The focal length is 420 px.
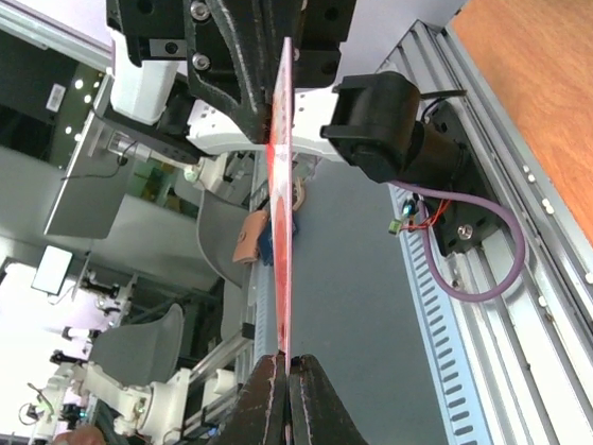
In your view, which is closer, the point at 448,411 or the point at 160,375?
the point at 448,411

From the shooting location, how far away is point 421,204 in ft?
1.512

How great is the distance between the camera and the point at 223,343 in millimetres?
803

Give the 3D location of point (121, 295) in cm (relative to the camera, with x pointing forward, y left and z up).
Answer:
(303.3, 129.4, -54.1)

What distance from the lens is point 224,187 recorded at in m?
1.385

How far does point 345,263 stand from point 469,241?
21.4 cm

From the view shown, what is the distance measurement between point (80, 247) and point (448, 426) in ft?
10.998

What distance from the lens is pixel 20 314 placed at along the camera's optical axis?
3.179 meters

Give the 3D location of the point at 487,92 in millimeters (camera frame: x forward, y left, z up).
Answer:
(458, -208, 141)

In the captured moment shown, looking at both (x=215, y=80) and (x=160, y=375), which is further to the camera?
(x=160, y=375)

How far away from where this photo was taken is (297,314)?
64.8 centimetres

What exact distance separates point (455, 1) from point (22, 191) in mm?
3226

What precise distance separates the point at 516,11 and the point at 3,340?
3827mm

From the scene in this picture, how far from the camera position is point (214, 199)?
1065 millimetres

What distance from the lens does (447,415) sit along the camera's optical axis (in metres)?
0.352

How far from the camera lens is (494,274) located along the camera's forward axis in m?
0.367

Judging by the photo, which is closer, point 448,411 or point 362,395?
point 448,411

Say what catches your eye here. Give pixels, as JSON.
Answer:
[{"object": "card", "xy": [280, 220]}]
